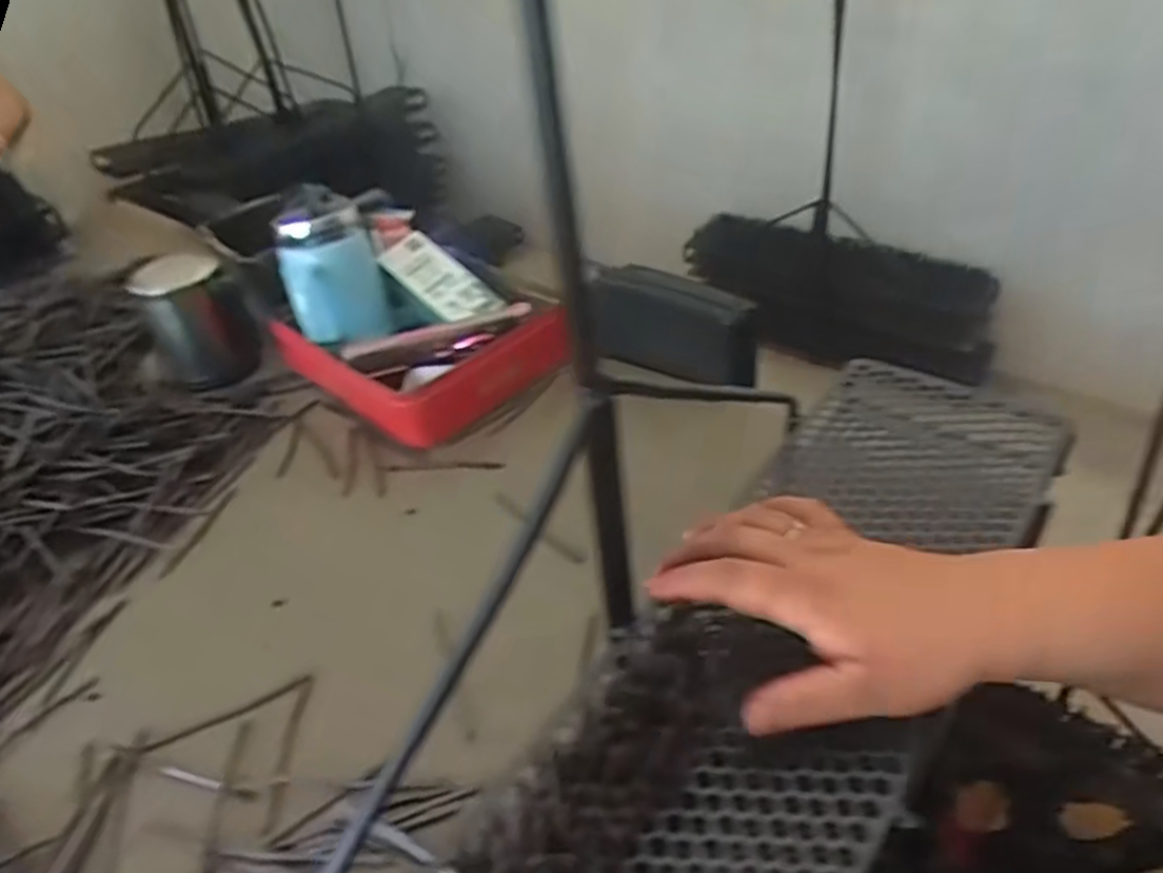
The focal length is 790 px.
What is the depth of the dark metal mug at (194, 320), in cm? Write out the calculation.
Edge pixels: (163, 255), (233, 383)
Actual size: about 14.5 cm
Size in the image = sqrt((233 - 163)^2 + (383 - 255)^2) = 146 px
Distance = focal length * actual size / size in the image = 790 * 14.5 / 146 = 78.5 cm
